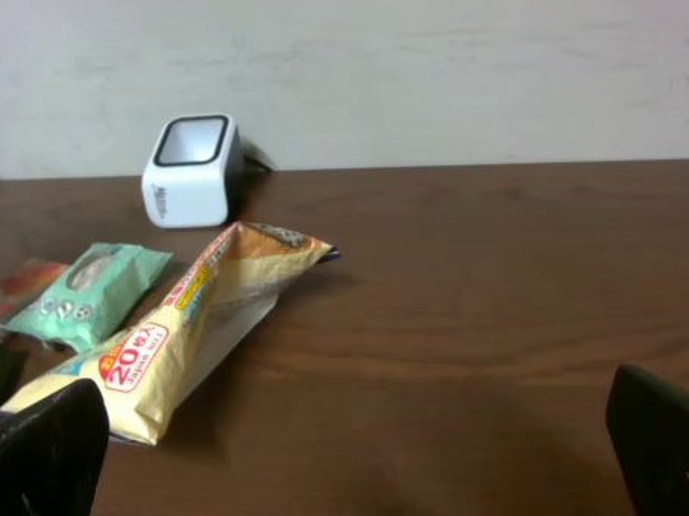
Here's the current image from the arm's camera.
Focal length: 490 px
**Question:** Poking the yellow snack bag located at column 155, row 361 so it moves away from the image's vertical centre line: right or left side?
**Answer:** right

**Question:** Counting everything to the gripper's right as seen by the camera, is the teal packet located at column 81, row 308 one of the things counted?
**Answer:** no

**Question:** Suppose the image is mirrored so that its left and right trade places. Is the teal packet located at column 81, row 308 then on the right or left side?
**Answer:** right

